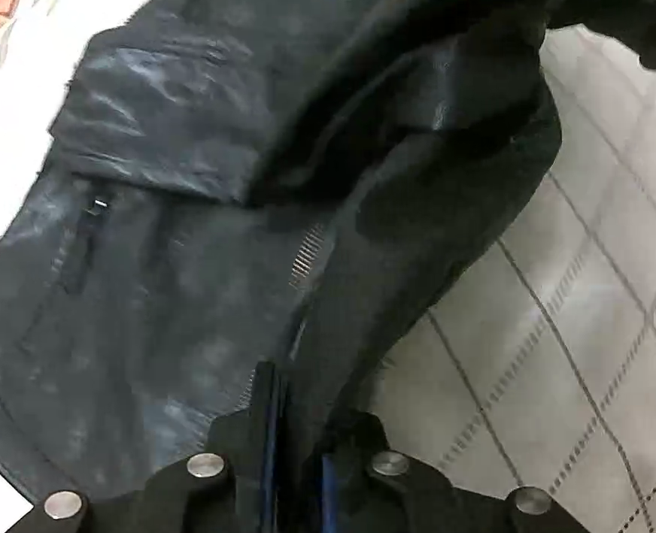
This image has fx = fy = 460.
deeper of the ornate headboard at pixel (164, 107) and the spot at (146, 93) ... not visible
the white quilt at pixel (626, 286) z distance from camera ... 23 cm
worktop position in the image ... not visible
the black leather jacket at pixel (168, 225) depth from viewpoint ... 27 cm
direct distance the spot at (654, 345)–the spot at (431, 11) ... 23 cm
